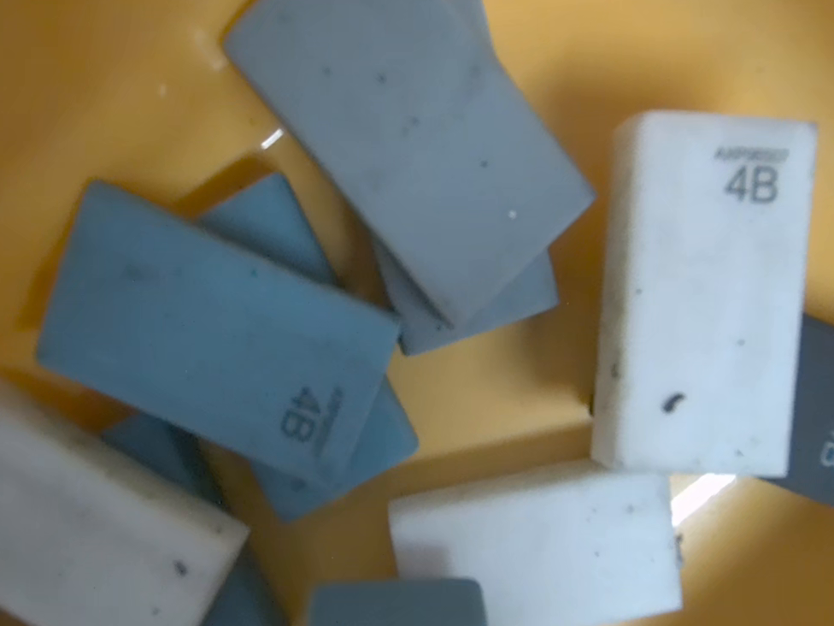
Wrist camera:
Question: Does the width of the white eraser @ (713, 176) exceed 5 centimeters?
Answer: No

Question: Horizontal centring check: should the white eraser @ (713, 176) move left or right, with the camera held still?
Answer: Left

